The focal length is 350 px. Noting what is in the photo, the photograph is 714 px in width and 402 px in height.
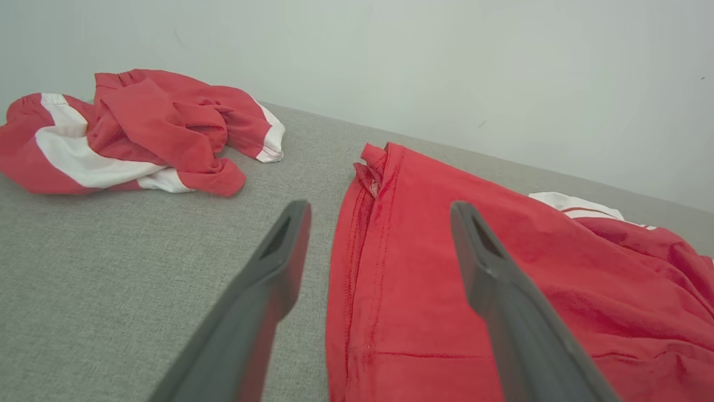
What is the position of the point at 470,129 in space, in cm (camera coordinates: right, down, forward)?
(22.9, -14.4, 69.0)

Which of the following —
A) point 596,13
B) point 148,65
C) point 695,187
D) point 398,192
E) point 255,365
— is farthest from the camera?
point 695,187

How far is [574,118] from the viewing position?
2.192ft

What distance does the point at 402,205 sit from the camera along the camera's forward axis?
293mm

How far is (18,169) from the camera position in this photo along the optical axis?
23.6 centimetres

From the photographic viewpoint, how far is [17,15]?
2.002 ft

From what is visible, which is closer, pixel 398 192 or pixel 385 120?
pixel 398 192

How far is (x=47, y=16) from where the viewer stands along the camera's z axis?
2.007ft

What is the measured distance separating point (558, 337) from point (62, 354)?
22.6 cm

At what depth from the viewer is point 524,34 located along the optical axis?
1.967 feet

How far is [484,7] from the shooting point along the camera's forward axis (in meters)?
0.581

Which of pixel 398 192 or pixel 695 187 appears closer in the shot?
pixel 398 192

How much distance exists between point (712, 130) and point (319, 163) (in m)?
0.846

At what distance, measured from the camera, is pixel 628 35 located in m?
0.590

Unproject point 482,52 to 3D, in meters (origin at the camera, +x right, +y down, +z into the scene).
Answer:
(0.228, -0.271, 0.616)

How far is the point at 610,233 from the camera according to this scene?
1.031 feet

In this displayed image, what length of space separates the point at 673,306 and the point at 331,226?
27.4 cm

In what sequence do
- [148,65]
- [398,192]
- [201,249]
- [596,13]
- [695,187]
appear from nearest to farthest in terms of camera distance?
[201,249] < [398,192] < [596,13] < [148,65] < [695,187]

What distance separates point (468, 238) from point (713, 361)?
0.904ft

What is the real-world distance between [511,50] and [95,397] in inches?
27.91

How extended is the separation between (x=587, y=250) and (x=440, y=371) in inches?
6.82

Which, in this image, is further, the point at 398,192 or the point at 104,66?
the point at 104,66

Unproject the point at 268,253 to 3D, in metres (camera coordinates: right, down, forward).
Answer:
(-0.022, 0.013, 0.088)
